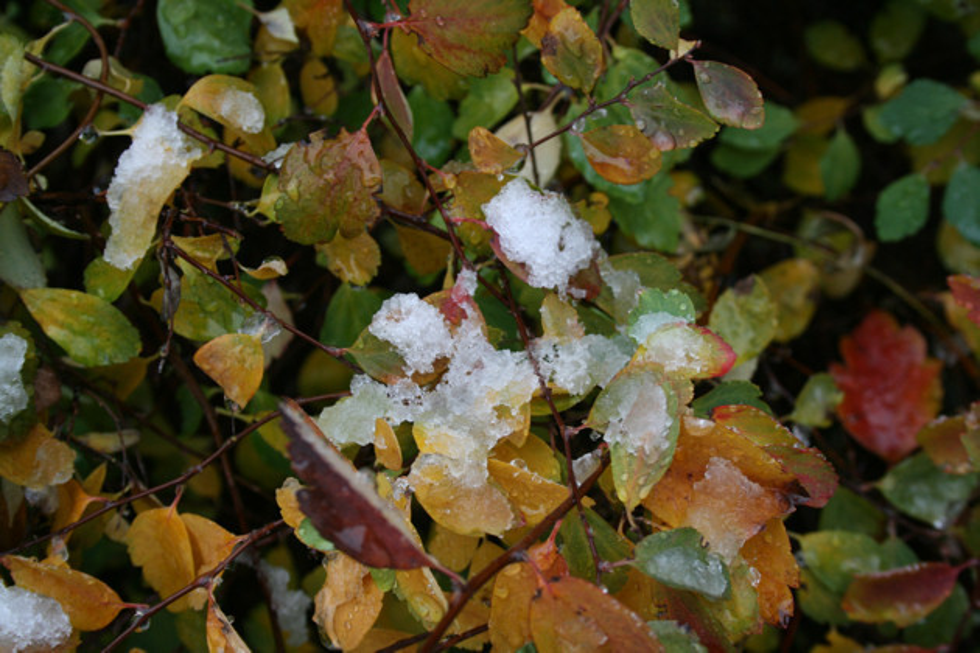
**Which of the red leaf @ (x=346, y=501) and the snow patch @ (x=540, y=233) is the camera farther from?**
the snow patch

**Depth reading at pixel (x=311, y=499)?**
7.0 inches

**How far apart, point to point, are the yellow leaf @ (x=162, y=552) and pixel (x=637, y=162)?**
5.1 inches

